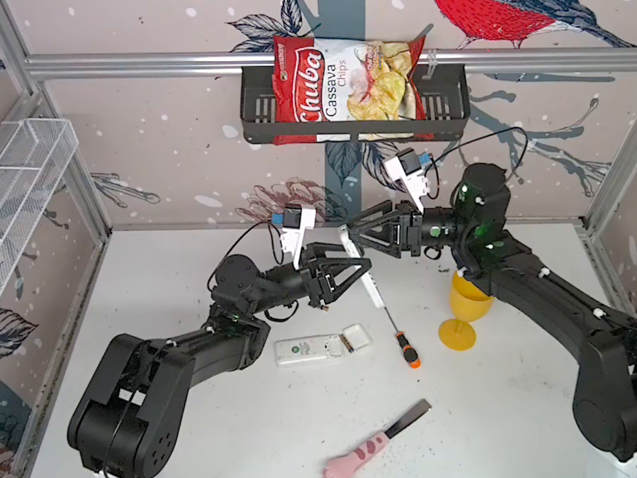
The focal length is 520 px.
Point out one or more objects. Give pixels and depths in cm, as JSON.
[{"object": "red cassava chips bag", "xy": [326, 91], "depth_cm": 88.8}]
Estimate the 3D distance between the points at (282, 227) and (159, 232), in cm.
59.8
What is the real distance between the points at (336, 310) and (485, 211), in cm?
46.3
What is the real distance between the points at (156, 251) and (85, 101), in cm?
35.3
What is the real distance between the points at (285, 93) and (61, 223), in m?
0.588
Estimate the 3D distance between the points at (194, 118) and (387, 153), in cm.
42.3
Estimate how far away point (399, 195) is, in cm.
122.8
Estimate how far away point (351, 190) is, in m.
1.216
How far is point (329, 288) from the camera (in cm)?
74.3
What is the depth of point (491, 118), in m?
1.079
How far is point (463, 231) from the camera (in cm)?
72.0
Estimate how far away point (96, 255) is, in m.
1.254
